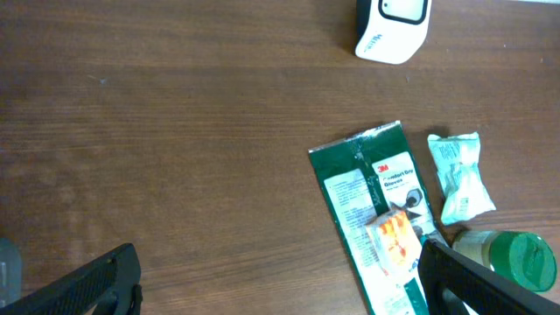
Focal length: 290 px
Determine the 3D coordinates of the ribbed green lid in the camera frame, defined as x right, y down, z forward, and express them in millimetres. (272, 109, 317)
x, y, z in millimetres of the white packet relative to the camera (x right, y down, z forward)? (237, -11, 381)
